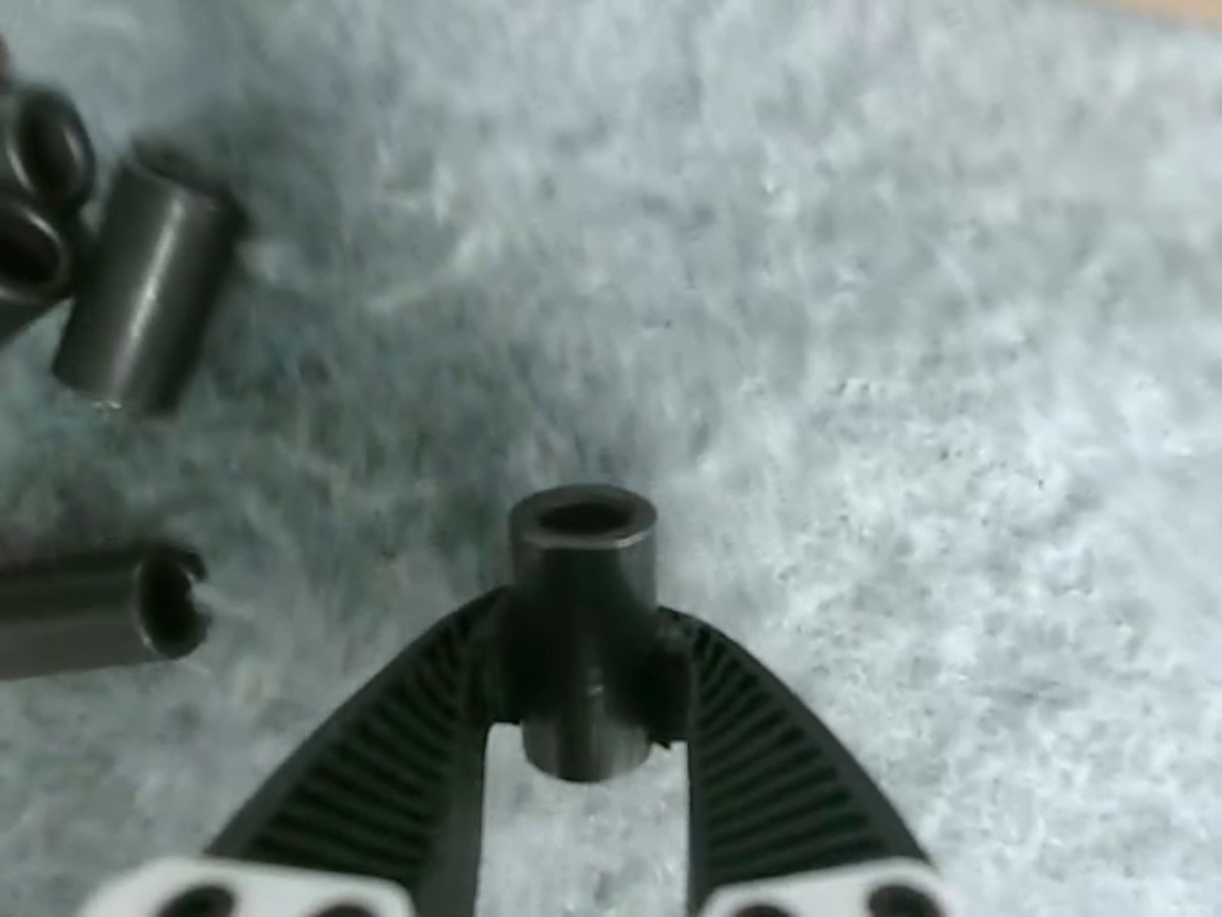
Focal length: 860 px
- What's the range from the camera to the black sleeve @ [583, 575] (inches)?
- 4.1 in, roughly.
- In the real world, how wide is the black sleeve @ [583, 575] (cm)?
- Around 2.0 cm, I'd say.
